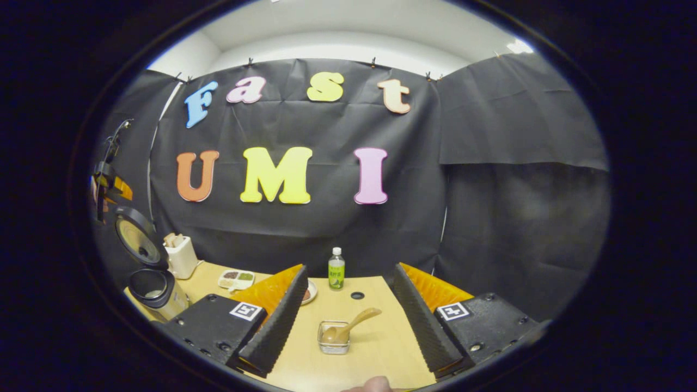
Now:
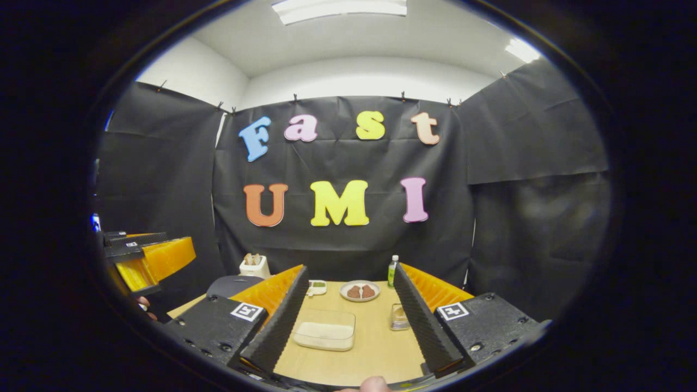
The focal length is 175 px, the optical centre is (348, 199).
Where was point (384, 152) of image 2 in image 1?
[338, 117]
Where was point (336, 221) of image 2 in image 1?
[270, 197]
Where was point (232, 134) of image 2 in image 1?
[180, 101]
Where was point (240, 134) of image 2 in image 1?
[186, 100]
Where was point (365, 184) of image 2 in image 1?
[308, 152]
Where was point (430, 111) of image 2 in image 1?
[404, 80]
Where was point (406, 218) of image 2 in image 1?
[358, 198]
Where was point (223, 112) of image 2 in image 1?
[179, 82]
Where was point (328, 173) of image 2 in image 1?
[266, 139]
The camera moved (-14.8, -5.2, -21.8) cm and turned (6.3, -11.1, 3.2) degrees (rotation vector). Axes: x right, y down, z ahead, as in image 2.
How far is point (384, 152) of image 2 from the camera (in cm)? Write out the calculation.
In image 1: (338, 117)
Lens distortion: too large to triangulate
Depth by eye ≈ 109.1 cm
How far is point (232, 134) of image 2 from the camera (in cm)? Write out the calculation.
In image 1: (180, 101)
Lens distortion: too large to triangulate
Depth by eye ≈ 95.7 cm
